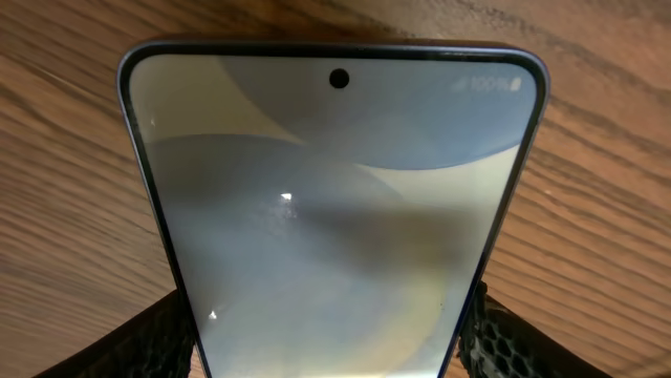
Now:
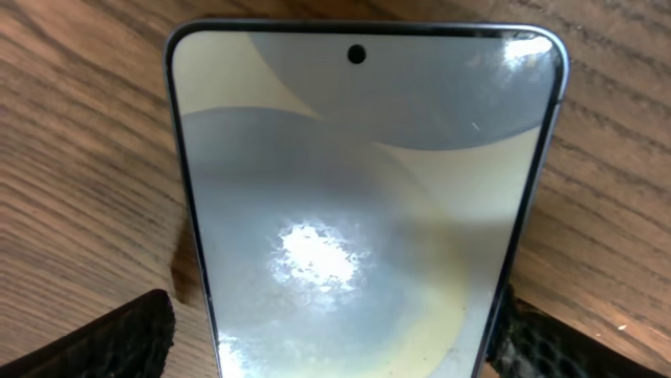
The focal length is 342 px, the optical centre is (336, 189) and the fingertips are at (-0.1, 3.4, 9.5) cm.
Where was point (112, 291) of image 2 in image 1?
[86, 293]
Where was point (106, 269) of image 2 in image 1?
[80, 276]
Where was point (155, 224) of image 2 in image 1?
[122, 242]
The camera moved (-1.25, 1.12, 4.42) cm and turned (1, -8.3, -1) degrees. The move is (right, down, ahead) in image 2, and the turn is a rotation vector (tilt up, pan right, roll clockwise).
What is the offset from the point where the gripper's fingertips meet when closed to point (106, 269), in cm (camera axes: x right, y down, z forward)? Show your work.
In image 1: (80, 276)
Lens distortion: small
With the camera's turn undone = (80, 276) rotated by (-1, 8.3, 1) degrees = (148, 271)
Parallax in x = 148 - 106 = 42 px
Pixels from centre = 148 - 336 = -188 px
Depth = (focal length × move right - pixels from centre × move ahead) / parallax = (342 × (-1.25) - (-188) × 4.42) / 42 = (-427.5 - (-830.96)) / 42 = 403.46 / 42 = 9.6 cm
Right of the camera = (x - centre x) × depth / focal length = (106 - 336) × 9.6 / 342 = -6.5 cm
Down from the camera = (y - centre y) × depth / focal length = (269 - 189) × 9.6 / 342 = 2.2 cm
From the fingertips = (right, down, depth) - fingertips = (-6.5, 2.2, 9.6) - (-0.1, 3.4, 9.5) = (-6.4, -1.2, 0.1) cm
Between the fingers? no
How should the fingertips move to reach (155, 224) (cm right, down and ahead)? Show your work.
In image 1: (122, 242)
Lens distortion: small
With the camera's turn undone = (122, 242) rotated by (-1, 8.3, 1) degrees = (184, 241)
Parallax in x = 184 - 155 = 29 px
Pixels from centre = 184 - 336 = -152 px
Depth = (focal length × move right - pixels from centre × move ahead) / parallax = (342 × (-1.25) - (-152) × 4.42) / 29 = (-427.5 - (-671.84)) / 29 = 244.34 / 29 = 8.4 cm
Right of the camera = (x - centre x) × depth / focal length = (155 - 336) × 8.4 / 342 = -4.4 cm
Down from the camera = (y - centre y) × depth / focal length = (224 - 189) × 8.4 / 342 = 0.9 cm
From the fingertips = (right, down, depth) - fingertips = (-4.4, 0.9, 8.4) - (-0.1, 3.4, 9.5) = (-4.3, -2.5, -1.1) cm
Between the fingers? no
